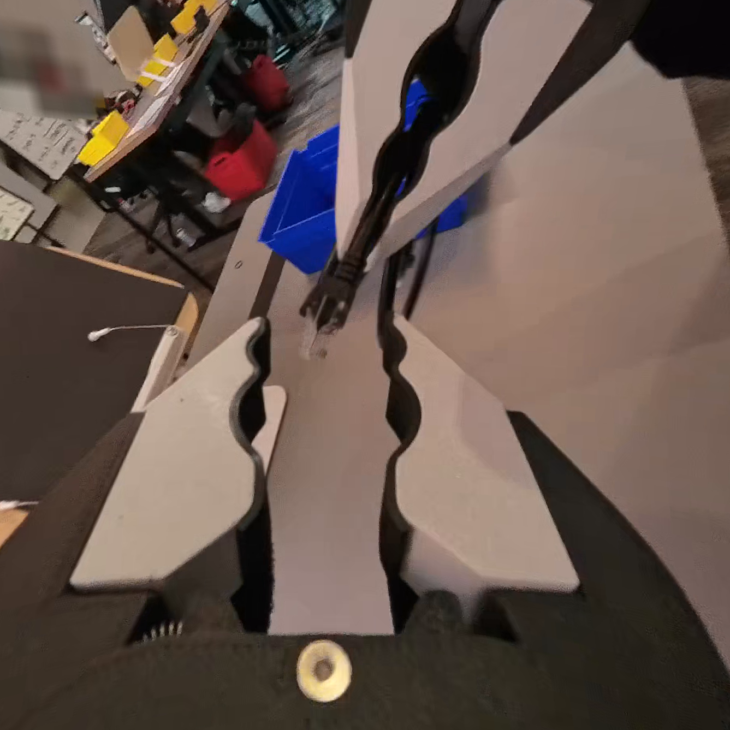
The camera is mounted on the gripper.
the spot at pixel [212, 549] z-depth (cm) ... 6
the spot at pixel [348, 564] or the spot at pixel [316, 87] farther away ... spot at pixel [316, 87]
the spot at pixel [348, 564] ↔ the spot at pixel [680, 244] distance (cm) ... 42
